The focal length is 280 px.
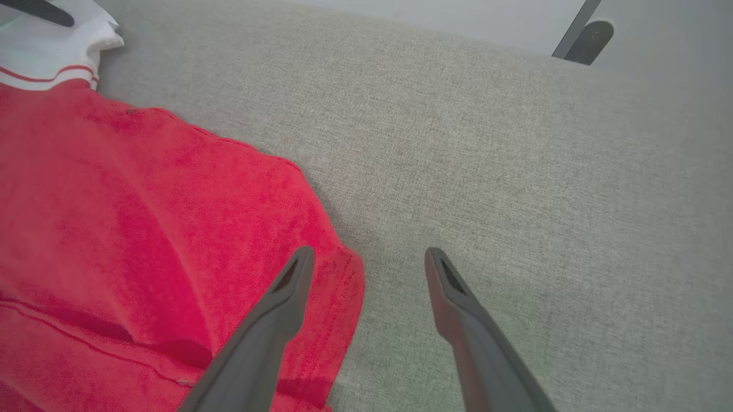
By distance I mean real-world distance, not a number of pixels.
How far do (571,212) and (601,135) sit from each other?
7.1cm

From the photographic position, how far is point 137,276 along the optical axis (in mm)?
161

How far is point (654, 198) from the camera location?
176 millimetres

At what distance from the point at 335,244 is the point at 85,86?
9.27 inches

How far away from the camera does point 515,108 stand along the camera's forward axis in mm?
203

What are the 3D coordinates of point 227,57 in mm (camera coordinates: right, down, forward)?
(-115, -140, 229)

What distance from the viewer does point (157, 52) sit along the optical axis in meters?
0.235

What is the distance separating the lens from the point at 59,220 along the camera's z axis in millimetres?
173

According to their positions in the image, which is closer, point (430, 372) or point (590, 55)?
point (430, 372)

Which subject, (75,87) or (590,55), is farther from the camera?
(590,55)

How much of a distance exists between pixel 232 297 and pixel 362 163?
0.113 meters

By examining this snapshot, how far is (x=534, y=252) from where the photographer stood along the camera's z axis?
0.164 m

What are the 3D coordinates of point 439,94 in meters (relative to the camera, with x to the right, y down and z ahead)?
(0.054, -0.099, 0.208)

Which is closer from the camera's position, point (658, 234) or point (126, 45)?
point (658, 234)

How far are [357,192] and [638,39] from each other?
0.533m

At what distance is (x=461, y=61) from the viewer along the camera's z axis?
226 mm

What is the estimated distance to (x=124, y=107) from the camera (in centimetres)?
19.9

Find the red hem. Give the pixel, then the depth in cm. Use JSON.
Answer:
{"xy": [338, 286], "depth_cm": 15.6}
